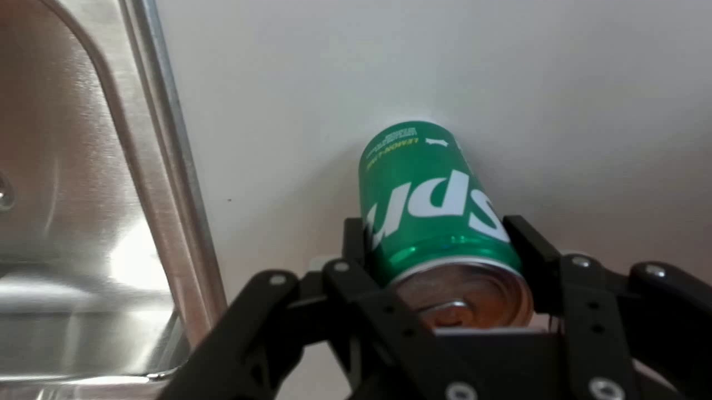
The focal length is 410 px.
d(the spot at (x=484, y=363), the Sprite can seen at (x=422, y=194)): 2.7 inches
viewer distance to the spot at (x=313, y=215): 9.5 inches
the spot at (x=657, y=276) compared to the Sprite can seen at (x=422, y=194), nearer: The spot at (x=657, y=276)
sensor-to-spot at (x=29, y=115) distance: 8.0 inches
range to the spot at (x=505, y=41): 7.4 inches
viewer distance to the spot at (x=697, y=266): 11.0 inches
